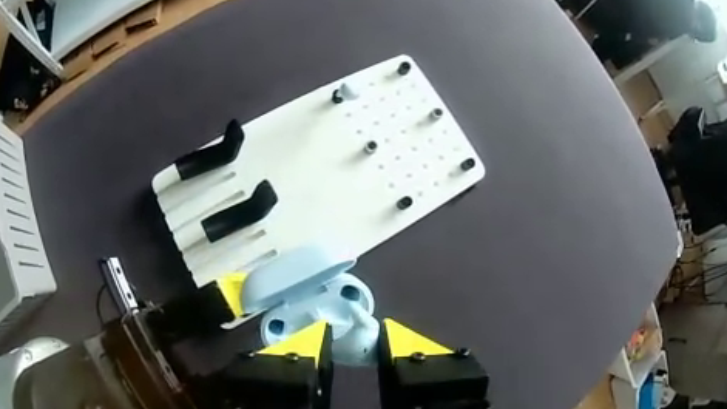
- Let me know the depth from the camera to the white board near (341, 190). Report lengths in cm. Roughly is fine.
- The z-distance from the camera to the white board near (341, 190) is 29 cm.
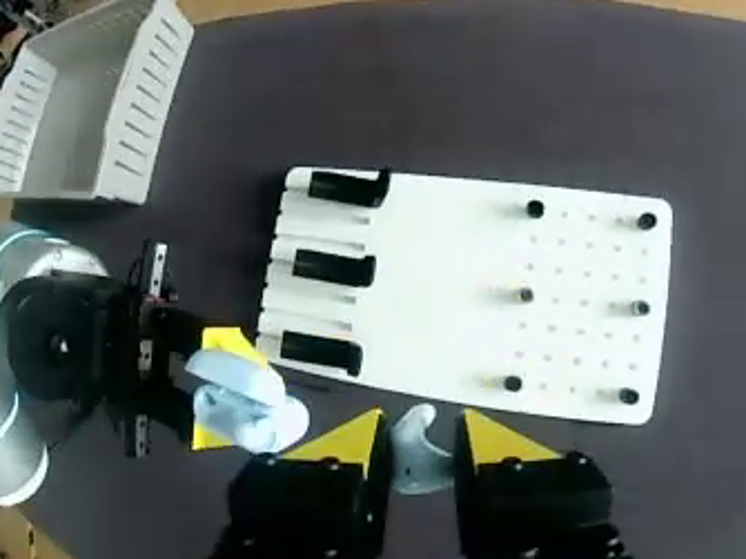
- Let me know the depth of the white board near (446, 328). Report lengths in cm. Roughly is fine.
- The z-distance from the camera to the white board near (446, 328) is 32 cm.
